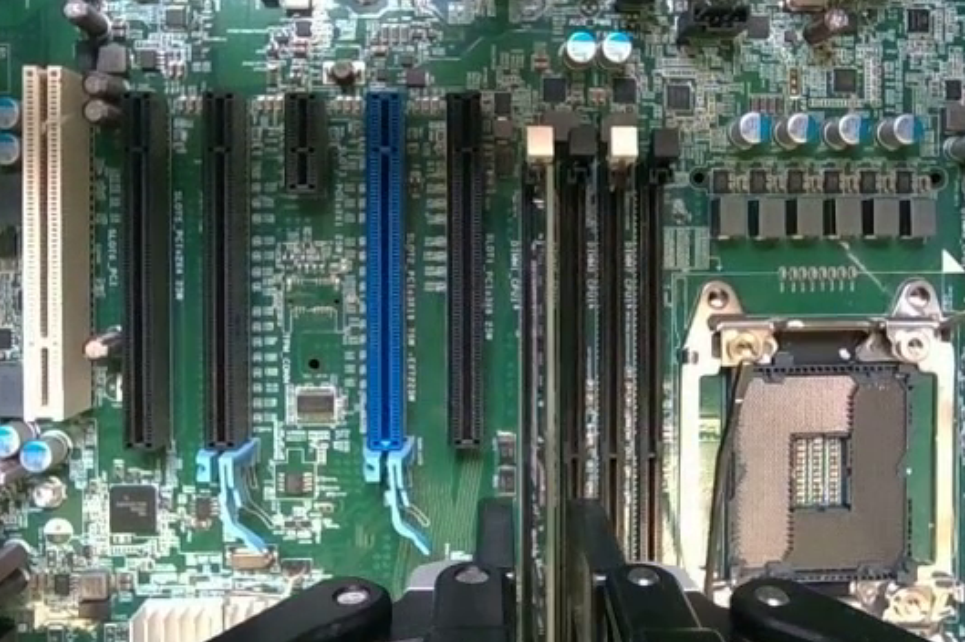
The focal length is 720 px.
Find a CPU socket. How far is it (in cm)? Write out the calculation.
Pixel: (814, 464)
Opposite edges: (732, 475), (903, 475)
Size in the image = 903 − 732 = 171 px
Actual size ≈ 4.8 cm
Depth = focal length × actual size ÷ size in the image = 720 × 4.8 ÷ 171 = 20.2 cm
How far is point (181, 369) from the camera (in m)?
0.19
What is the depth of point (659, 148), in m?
0.17
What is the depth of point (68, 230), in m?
0.17
